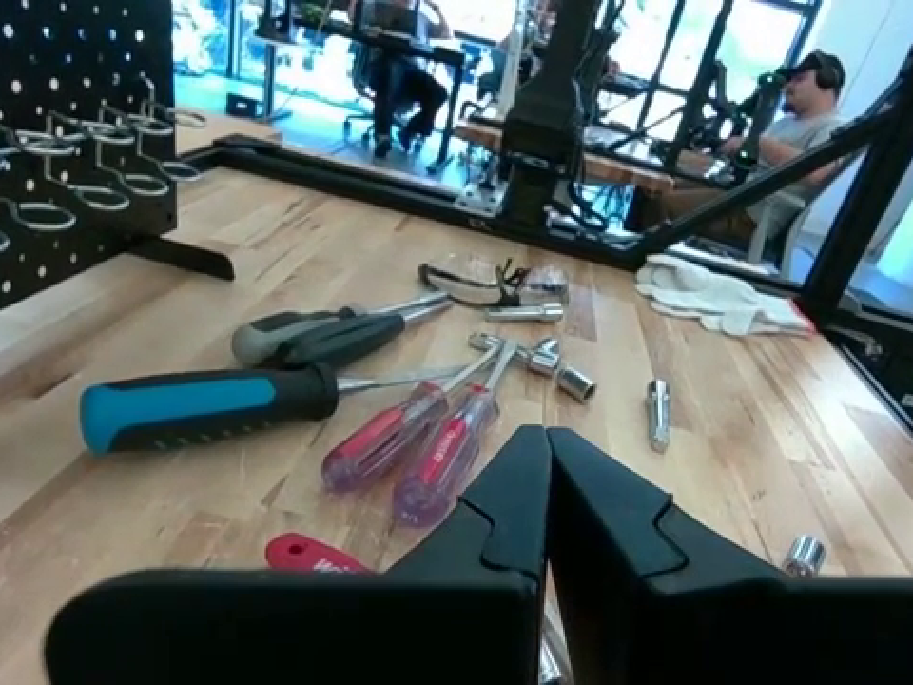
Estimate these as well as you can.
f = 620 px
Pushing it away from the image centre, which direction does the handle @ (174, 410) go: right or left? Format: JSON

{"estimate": "left"}

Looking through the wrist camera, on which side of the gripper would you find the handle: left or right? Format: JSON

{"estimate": "left"}

